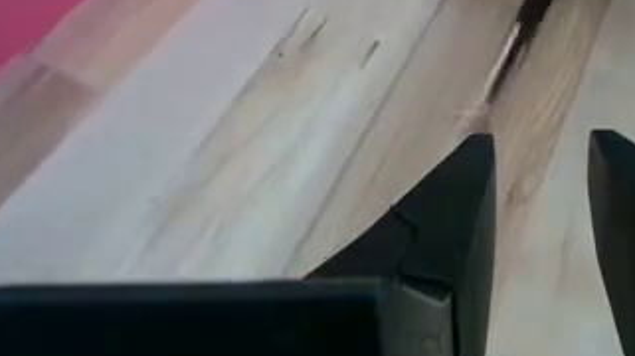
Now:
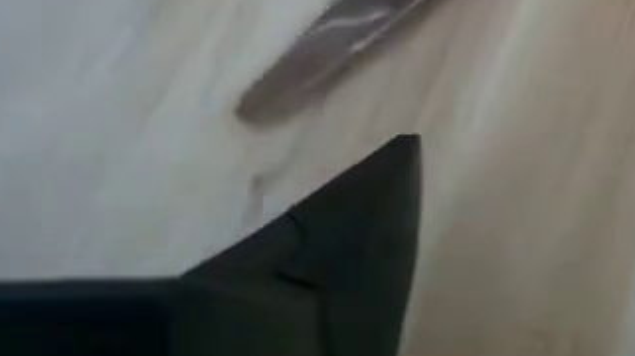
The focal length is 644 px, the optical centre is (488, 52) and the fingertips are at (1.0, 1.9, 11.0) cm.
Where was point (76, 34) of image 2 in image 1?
[107, 241]
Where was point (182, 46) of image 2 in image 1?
[180, 254]
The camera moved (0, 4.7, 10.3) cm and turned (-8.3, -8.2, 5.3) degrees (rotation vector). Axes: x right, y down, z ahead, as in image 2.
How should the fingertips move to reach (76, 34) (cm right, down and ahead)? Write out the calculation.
In image 1: (107, 241)
Lens distortion: small
With the camera's turn undone = (107, 241) rotated by (8.3, 8.2, -5.3) degrees = (245, 161)
Shift in x = 245 − 76 = 169 px
Pixels from centre = 245 − 488 = -243 px
Depth = (focal length × move right − pixels from centre × move ahead) ÷ shift = (644 × 0 − (-243) × 10.3) ÷ 169 = (0 − (-2502.9)) ÷ 169 = 2502.9 ÷ 169 = 14.8 cm
Right of the camera = (x − centre x) × depth ÷ focal length = (76 − 488) × 14.8 ÷ 644 = -9.5 cm
Down from the camera = (y − centre y) × depth ÷ focal length = (34 − 52) × 14.8 ÷ 644 = -0.4 cm
Offset = (right, down, depth) − fingertips = (-9.5, -0.4, 14.8) − (1.0, 1.9, 11.0) = (-10.5, -2.3, 3.8) cm
Is that point where the fingertips would close? no
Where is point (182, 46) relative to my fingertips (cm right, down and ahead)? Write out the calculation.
In image 1: (180, 254)
Lens distortion: small
With the camera's turn undone = (180, 254) rotated by (8.3, 8.2, -5.3) degrees = (309, 168)
Shift in x = 309 − 182 = 127 px
Pixels from centre = 309 − 488 = -179 px
Depth = (focal length × move right − pixels from centre × move ahead) ÷ shift = (644 × 0 − (-179) × 10.3) ÷ 127 = (0 − (-1843.7)) ÷ 127 = 1843.7 ÷ 127 = 14.5 cm
Right of the camera = (x − centre x) × depth ÷ focal length = (182 − 488) × 14.5 ÷ 644 = -6.9 cm
Down from the camera = (y − centre y) × depth ÷ focal length = (46 − 52) × 14.5 ÷ 644 = -0.1 cm
Offset = (right, down, depth) − fingertips = (-6.9, -0.1, 14.5) − (1.0, 1.9, 11.0) = (-7.9, -2.0, 3.5) cm
Is that point where the fingertips would close? no
